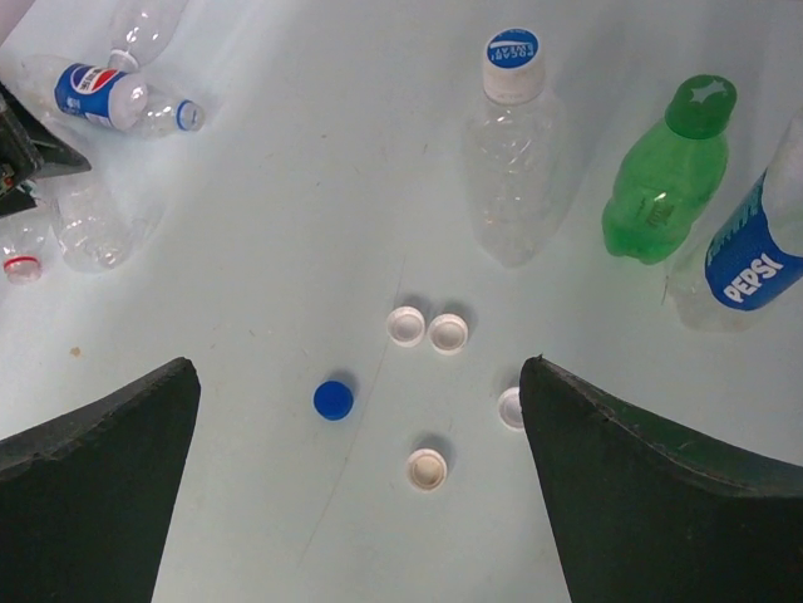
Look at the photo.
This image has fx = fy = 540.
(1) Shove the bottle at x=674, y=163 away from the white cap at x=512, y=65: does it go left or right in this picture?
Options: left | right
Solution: right
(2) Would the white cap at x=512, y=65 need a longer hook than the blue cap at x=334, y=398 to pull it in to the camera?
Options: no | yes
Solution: no
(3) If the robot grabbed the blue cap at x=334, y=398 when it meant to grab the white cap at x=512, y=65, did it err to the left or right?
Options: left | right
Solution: left
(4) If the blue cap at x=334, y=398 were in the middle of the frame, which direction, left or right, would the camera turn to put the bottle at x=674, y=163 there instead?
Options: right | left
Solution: right
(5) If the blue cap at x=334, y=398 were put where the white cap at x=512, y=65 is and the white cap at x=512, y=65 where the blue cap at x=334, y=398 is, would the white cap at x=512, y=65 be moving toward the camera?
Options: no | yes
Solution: no
